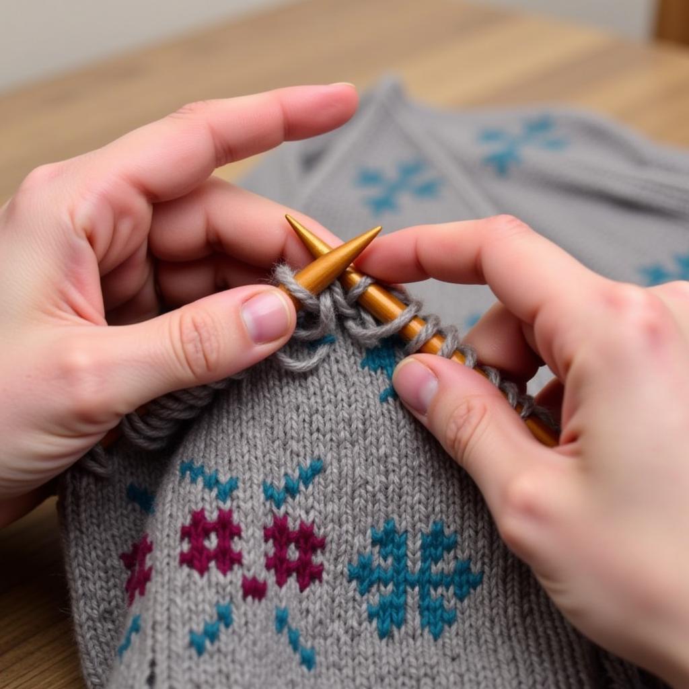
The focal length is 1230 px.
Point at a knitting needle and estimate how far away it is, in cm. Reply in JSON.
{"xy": [307, 280], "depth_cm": 35.5}
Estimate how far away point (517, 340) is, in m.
0.37
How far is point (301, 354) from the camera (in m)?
0.36
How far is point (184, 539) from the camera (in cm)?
34.3
